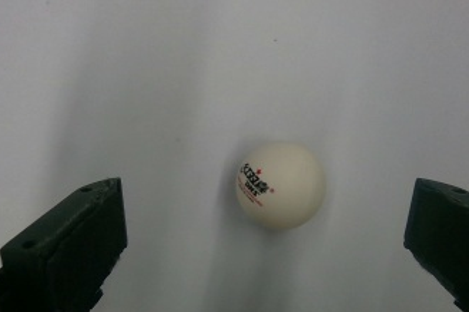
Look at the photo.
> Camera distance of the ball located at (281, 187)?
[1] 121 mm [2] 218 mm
1
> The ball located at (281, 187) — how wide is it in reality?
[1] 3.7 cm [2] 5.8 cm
1
